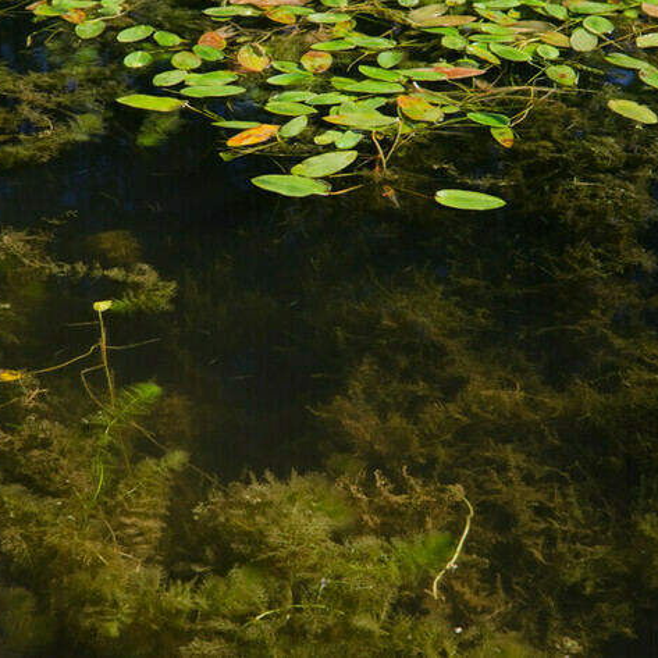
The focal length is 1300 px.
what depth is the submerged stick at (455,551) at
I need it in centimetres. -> Roughly 109.0 cm.
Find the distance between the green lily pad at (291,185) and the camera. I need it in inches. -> Roughly 55.4 in.
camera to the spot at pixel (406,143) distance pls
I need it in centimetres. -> Roughly 148.0 cm.
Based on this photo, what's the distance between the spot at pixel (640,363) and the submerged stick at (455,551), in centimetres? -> Roughly 27.6 cm.
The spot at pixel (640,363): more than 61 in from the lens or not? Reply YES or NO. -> NO.
